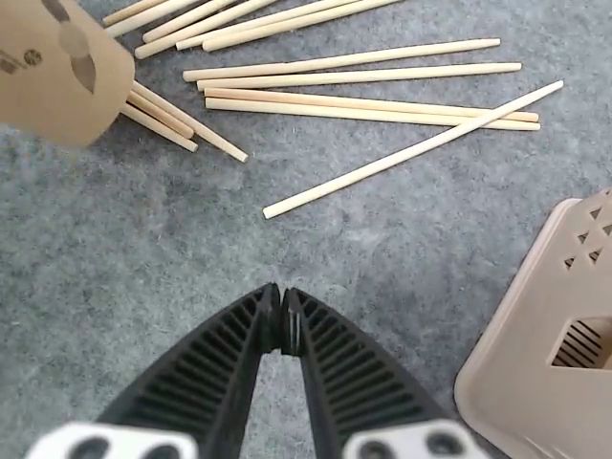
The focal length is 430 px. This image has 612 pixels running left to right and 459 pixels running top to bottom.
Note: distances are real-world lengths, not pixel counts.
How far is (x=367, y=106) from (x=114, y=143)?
0.14m

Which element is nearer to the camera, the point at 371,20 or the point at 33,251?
the point at 33,251

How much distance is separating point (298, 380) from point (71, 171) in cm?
14.9

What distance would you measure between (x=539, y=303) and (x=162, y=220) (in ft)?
0.61

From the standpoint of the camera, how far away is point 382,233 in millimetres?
225

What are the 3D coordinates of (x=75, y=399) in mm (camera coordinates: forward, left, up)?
(186, 103, -73)

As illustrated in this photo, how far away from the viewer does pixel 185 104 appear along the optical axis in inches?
9.06

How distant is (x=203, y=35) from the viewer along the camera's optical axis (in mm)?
238

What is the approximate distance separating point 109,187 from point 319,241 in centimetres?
10.7

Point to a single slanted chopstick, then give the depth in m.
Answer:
(410,148), 0.239 m

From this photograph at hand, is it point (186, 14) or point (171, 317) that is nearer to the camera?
point (171, 317)

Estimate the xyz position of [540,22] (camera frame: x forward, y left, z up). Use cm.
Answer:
(27.9, -14.6, 13.4)

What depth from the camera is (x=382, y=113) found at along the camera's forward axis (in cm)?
24.3

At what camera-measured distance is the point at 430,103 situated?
25.1cm

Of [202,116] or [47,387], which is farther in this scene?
[202,116]

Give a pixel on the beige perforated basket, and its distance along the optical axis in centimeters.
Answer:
(535, 372), 17.6 centimeters

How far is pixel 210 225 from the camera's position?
21.4 cm

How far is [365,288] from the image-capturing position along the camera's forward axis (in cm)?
21.6

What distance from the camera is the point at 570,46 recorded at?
27.7 cm
